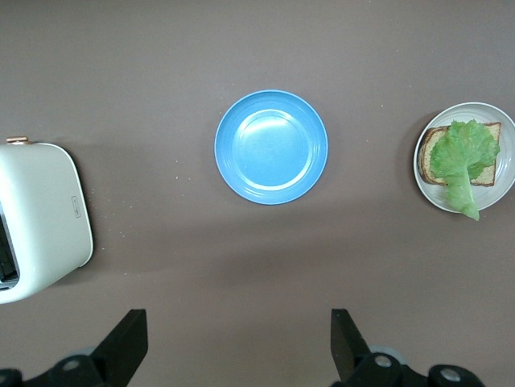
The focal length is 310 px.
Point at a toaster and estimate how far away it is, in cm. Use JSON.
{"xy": [45, 229], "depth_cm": 45.2}
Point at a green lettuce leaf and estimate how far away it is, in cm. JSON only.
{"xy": [467, 149], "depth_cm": 52.3}
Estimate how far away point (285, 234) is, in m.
0.59
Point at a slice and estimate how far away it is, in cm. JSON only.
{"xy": [485, 179], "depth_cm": 56.5}
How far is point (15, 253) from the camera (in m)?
0.42
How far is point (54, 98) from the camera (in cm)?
54.8
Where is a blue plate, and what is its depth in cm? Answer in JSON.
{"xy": [270, 140], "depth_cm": 56.1}
